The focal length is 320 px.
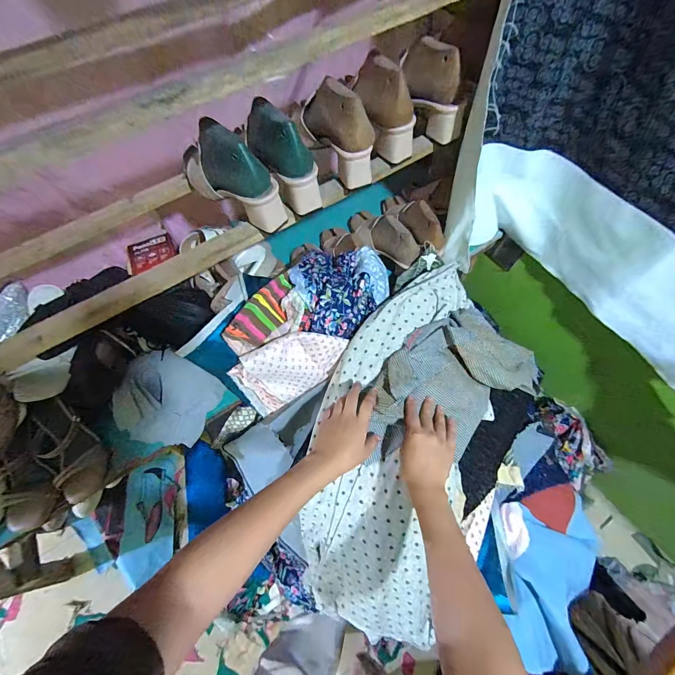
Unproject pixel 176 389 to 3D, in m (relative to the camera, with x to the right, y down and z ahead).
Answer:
(-0.307, 0.100, 0.605)

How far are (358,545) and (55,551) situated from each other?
1171 mm

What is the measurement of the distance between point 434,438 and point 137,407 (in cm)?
52.7

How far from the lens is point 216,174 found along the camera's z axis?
47.7 centimetres

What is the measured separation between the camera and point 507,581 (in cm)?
49.1

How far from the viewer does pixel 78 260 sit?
2.210 ft

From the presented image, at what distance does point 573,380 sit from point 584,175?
60.8 cm

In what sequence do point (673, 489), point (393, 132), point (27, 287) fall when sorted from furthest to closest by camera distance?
point (673, 489)
point (27, 287)
point (393, 132)

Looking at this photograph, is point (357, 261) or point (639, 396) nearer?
point (357, 261)

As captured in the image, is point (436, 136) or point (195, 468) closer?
point (436, 136)

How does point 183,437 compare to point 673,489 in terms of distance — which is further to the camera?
point 673,489

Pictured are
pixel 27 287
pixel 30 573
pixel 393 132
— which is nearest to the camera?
pixel 393 132

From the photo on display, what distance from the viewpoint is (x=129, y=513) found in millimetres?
1065

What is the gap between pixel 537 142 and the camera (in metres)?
0.612

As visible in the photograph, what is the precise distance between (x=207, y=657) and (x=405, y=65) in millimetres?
1522

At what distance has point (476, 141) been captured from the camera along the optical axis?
509 millimetres

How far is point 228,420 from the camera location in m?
0.694

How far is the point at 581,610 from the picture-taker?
0.929m

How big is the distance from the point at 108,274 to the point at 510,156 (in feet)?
2.997

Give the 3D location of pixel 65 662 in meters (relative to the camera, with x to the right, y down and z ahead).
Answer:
(-0.170, 0.203, 0.198)

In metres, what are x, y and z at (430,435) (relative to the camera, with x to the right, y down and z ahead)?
(0.134, 0.142, 0.460)

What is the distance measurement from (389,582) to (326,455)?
28.7 cm

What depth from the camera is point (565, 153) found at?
0.615m
